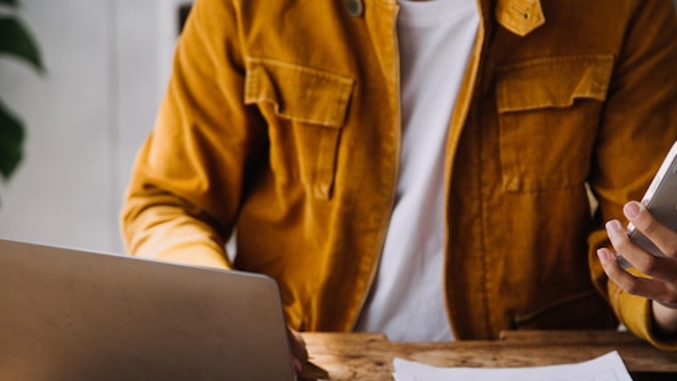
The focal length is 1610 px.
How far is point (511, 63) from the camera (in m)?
1.71
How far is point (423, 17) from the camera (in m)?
1.72
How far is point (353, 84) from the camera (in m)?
1.71
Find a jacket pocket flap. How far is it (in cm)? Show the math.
Pixel: (553, 81)
Edge pixels: (497, 92), (611, 71)
Apparent span = sqrt((611 - 497)^2 + (92 - 71)^2) = 116 px
Physical span ≈ 12.2 cm
Depth = focal length * physical span / apparent span = 1610 * 12.2 / 116 = 169.3 cm
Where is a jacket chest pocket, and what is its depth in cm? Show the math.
Pixel: (300, 119)
Edge pixels: (277, 60), (327, 197)
Apparent span = sqrt((327 - 277)^2 + (197 - 60)^2) = 146 px
Physical span ≈ 15.5 cm
Depth = focal length * physical span / apparent span = 1610 * 15.5 / 146 = 170.9 cm
